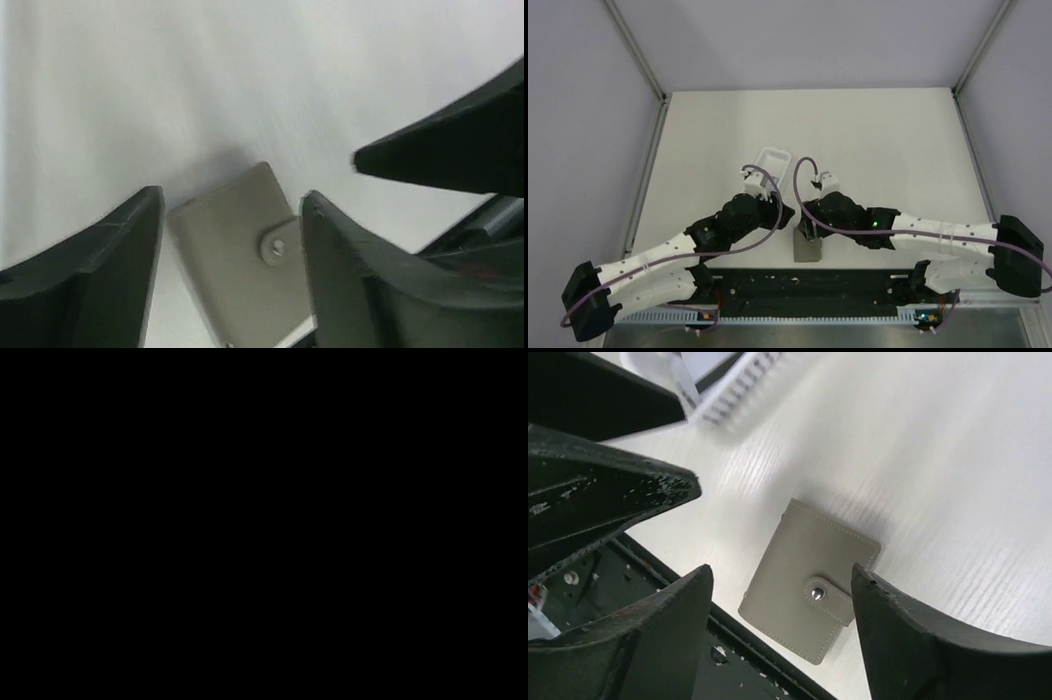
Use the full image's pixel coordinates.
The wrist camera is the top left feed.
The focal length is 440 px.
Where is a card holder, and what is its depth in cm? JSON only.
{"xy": [237, 274], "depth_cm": 26.6}
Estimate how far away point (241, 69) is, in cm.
30.8
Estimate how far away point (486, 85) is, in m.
0.19
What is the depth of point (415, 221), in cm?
36.3
